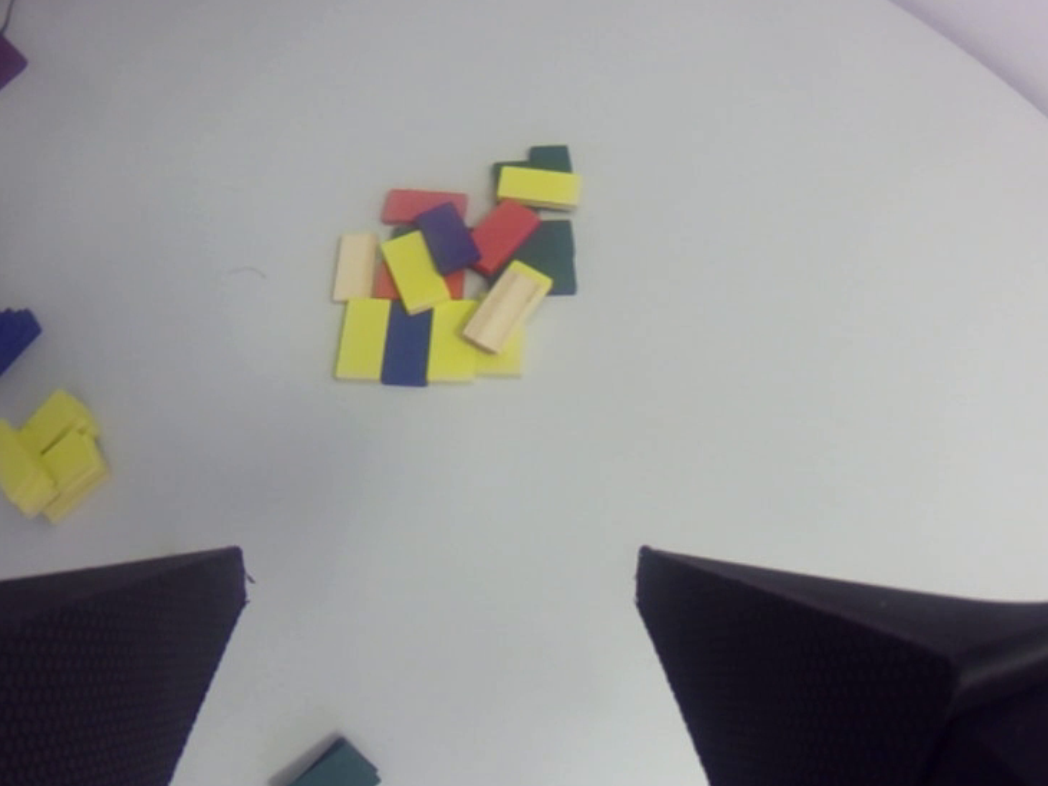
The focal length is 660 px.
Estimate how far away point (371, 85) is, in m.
0.383
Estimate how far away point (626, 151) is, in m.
0.343
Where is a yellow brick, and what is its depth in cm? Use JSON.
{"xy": [540, 187], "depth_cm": 32.3}
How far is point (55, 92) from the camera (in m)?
0.434
